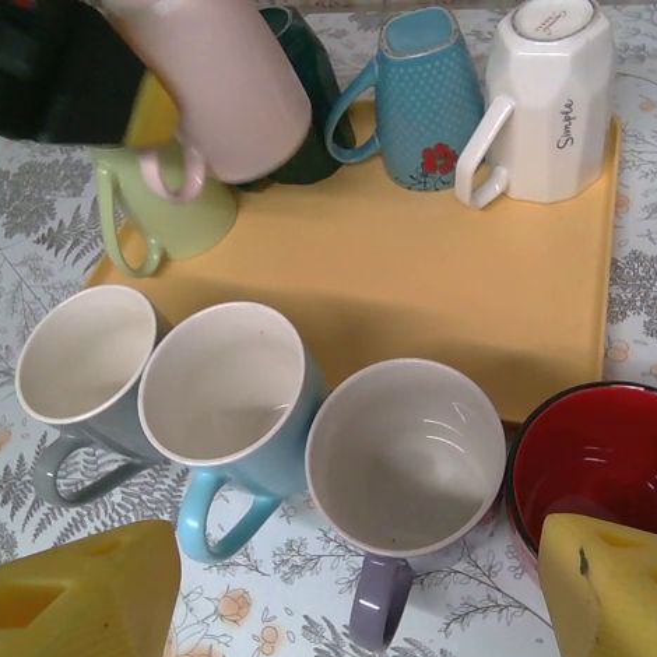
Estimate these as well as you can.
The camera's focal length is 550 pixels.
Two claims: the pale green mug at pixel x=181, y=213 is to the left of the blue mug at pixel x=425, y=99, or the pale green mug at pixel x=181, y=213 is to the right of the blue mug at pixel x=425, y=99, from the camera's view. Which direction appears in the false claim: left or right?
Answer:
Right.
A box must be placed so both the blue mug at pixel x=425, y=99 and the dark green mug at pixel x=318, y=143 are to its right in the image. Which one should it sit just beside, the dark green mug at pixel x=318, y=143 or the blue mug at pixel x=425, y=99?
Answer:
The dark green mug.
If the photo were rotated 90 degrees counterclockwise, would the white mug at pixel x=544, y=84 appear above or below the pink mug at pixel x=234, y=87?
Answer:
Above.
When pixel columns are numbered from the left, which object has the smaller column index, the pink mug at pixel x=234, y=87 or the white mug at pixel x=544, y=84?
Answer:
The pink mug.
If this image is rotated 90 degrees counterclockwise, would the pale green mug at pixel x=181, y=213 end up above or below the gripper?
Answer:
Below.
